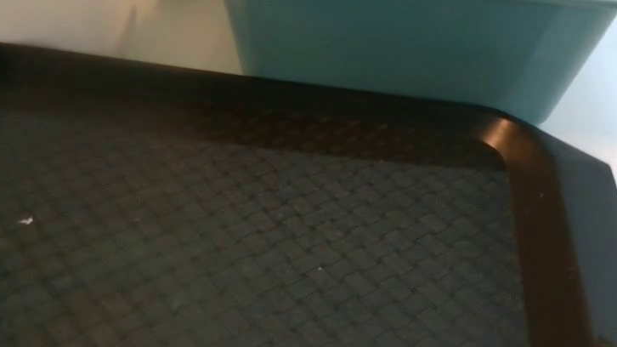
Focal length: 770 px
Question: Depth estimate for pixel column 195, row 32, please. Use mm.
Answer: 472 millimeters

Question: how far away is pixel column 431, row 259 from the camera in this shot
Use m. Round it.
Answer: 0.33 meters

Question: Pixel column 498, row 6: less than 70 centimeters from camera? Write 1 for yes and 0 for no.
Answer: 1

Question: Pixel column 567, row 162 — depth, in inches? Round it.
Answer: 14 inches

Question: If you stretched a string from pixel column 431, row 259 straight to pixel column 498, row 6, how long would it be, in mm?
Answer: 121 millimeters

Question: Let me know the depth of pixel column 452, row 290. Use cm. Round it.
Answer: 31 centimeters

